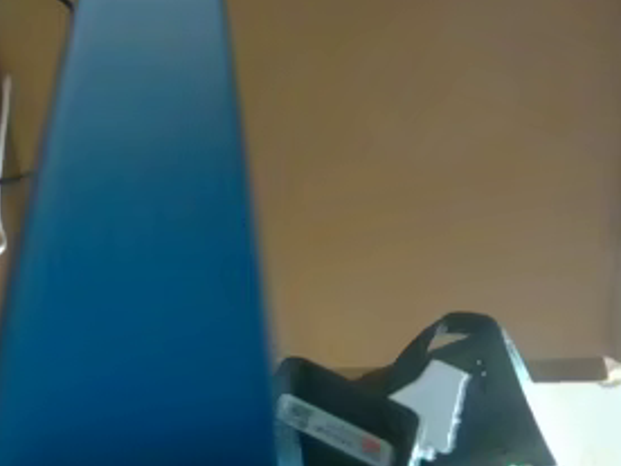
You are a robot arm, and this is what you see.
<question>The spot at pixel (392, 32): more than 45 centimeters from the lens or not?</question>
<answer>yes</answer>
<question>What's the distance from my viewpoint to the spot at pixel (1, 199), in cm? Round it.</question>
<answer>83 centimeters</answer>
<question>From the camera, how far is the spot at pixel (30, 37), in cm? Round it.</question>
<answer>88 centimeters</answer>
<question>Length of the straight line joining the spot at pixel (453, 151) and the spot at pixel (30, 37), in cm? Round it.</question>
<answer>55 centimeters</answer>
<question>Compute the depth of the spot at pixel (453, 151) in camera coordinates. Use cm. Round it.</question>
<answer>96 centimeters</answer>
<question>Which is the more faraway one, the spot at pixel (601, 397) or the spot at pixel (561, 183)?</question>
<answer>the spot at pixel (601, 397)</answer>
